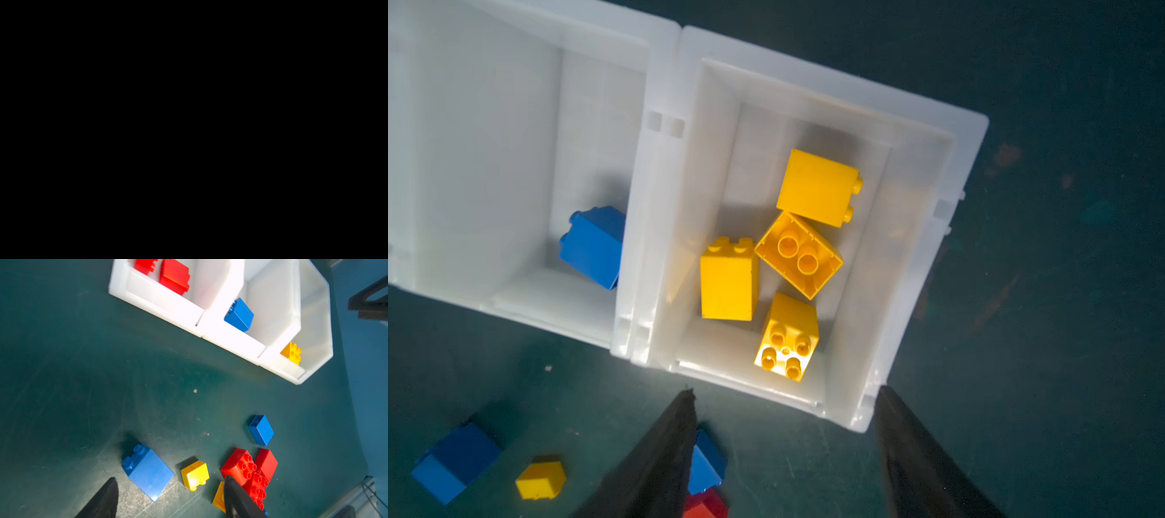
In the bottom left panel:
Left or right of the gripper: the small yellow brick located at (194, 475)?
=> right
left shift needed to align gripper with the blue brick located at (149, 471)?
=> yes
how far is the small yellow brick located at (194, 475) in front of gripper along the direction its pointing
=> 6.1 centimeters
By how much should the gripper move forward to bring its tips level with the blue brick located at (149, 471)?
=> 3.7 centimeters
